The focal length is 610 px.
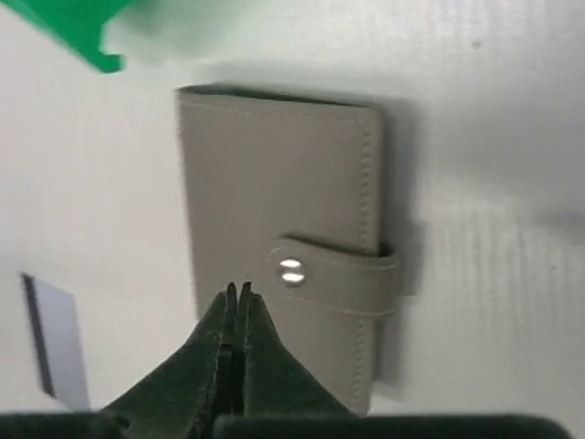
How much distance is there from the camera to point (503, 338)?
0.600 feet

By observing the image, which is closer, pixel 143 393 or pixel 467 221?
pixel 143 393

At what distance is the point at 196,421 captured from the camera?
0.240 ft

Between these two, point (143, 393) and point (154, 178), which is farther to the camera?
point (154, 178)

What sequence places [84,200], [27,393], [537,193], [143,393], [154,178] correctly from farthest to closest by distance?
[27,393] > [84,200] > [154,178] > [537,193] > [143,393]

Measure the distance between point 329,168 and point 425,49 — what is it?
0.139ft

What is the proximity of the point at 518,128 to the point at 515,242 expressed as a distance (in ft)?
0.10

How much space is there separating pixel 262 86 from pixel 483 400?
12.4 cm

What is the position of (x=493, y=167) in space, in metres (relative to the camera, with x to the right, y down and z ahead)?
(0.055, -0.014, 0.169)

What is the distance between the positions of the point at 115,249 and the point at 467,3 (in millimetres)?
192

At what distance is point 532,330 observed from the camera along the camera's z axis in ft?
0.58

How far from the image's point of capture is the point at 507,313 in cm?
18.0

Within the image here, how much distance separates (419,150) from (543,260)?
0.150 ft

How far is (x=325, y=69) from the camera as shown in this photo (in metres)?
0.19

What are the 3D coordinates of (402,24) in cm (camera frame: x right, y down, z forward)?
(3.0, -5.4, 17.1)

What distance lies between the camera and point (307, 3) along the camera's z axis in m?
0.19

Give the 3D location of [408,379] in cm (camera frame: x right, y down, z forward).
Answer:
(3.9, 5.4, 20.8)

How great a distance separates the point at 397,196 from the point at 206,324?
91mm

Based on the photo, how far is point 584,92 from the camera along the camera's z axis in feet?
0.49

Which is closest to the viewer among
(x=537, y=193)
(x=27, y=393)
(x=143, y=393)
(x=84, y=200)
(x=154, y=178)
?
(x=143, y=393)

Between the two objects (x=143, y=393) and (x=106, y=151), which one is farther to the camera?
(x=106, y=151)

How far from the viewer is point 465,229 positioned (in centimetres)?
17.9

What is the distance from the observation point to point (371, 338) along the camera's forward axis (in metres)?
0.20
